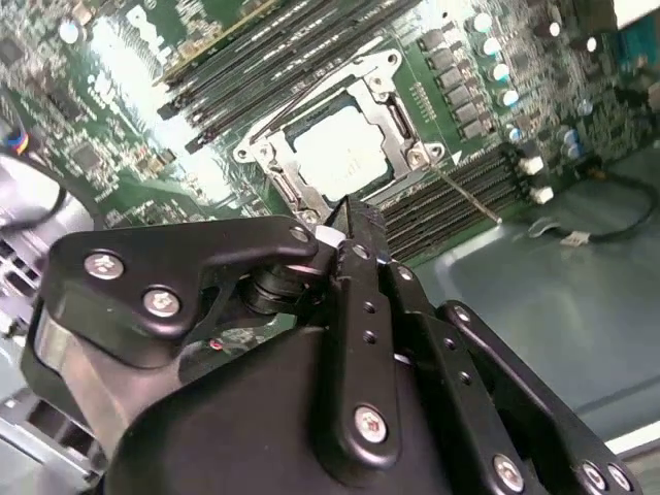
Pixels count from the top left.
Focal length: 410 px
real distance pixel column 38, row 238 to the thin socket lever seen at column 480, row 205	28.2cm
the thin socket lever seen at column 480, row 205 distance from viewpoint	25.1cm
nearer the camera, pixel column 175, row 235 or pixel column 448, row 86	pixel column 175, row 235
